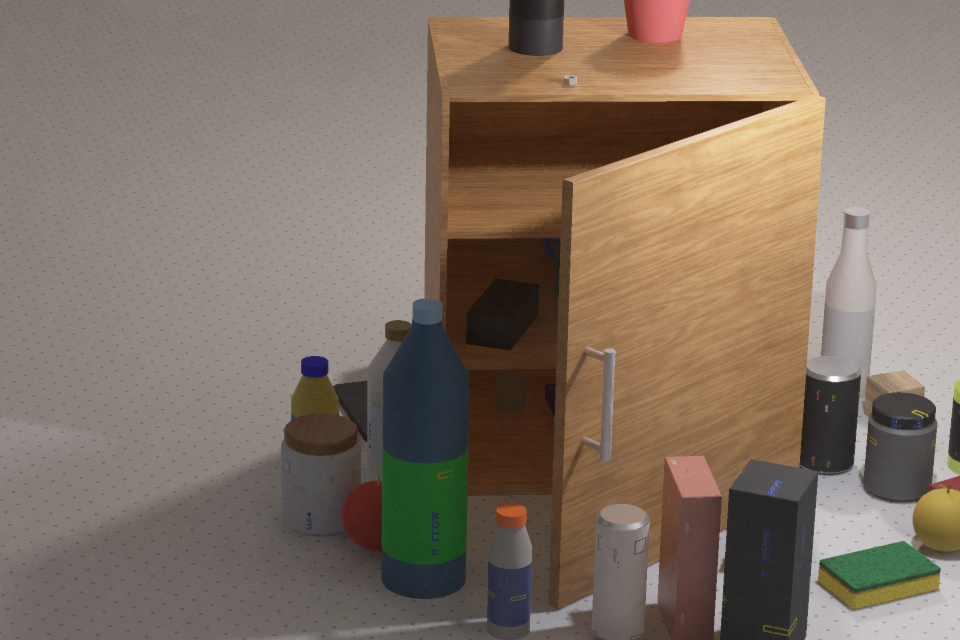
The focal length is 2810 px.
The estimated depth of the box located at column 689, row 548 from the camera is 9.1 feet.
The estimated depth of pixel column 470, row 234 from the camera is 9.8 feet.
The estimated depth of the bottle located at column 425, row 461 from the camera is 9.3 feet.
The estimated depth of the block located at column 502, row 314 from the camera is 10.1 feet.
